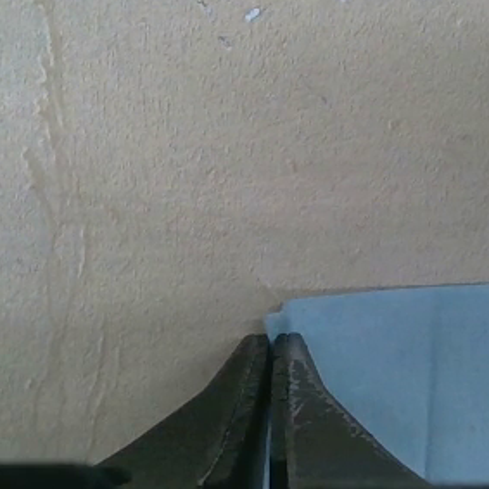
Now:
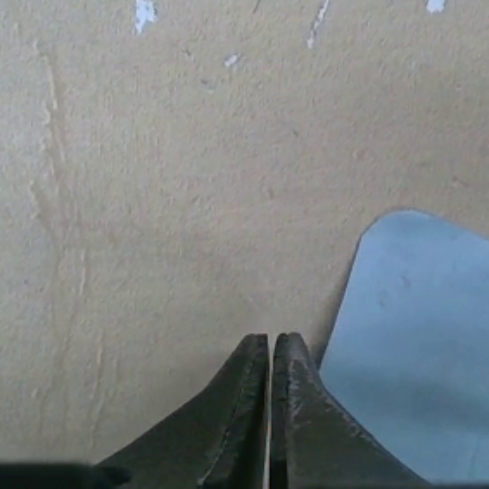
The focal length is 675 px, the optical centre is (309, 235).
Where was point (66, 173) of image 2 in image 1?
[64, 139]
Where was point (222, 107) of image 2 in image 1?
[241, 68]
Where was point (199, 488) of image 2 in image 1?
on the gripper
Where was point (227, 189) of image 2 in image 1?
[245, 160]
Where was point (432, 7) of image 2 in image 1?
out of view
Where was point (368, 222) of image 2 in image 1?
[402, 200]
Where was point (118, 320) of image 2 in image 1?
[121, 305]
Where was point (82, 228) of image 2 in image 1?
[81, 202]
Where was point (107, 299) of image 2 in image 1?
[110, 282]
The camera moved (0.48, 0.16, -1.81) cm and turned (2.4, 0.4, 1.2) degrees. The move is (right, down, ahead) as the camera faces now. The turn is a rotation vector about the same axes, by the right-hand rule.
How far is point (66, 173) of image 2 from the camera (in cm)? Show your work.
Match in image 1: (64, 139)
Lens distortion: small
Corrected for the turn = (64, 139) rotated by (-2.4, -0.4, -1.2) degrees = (58, 173)
Disparity in x = 58 − 66 = -8 px, too small to triangulate
Estimated depth ≈ 15.7 cm
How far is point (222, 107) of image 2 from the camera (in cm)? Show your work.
Match in image 1: (241, 68)
Lens distortion: small
Corrected for the turn = (241, 68) rotated by (-2.4, -0.4, -1.2) degrees = (234, 99)
Disparity in x = 234 − 222 = 12 px
Pixels from centre = 234 − 309 = -75 px
Depth = (focal length × move right − pixels from centre × move ahead) ÷ disparity = (675 × 0.48 − (-75) × (-1.81)) ÷ 12 = (324 − 135.75) ÷ 12 = 188.25 ÷ 12 = 15.7 cm
